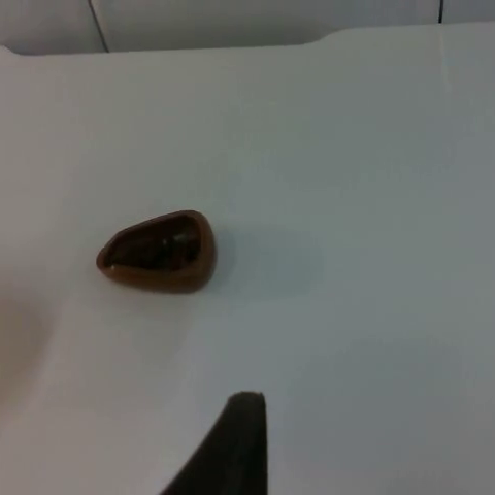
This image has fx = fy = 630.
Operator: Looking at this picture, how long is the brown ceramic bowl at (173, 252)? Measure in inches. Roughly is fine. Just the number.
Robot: 4
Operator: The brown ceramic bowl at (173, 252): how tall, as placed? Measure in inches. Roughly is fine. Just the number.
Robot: 1
